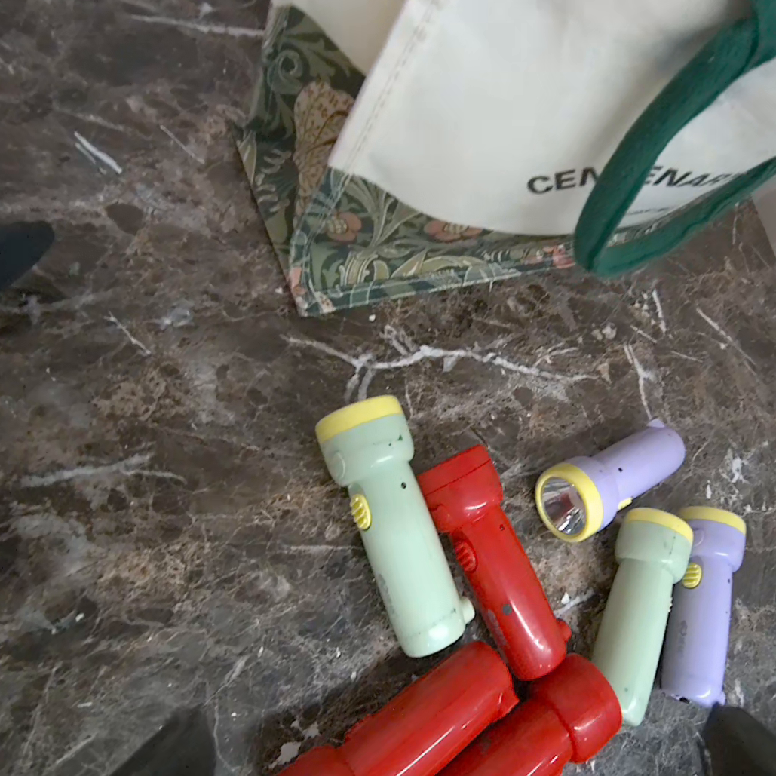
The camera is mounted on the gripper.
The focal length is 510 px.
* **horizontal and vertical TCP correction for the cream tote bag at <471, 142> (meters; positive means left and down):** -0.006, -0.100
* **the pale green flashlight at <366, 440> left-right relation to gripper:** left
* **the green handle at <758, 38> in-plane TCP correction (meters; use signs: + is left and down):** -0.083, -0.120
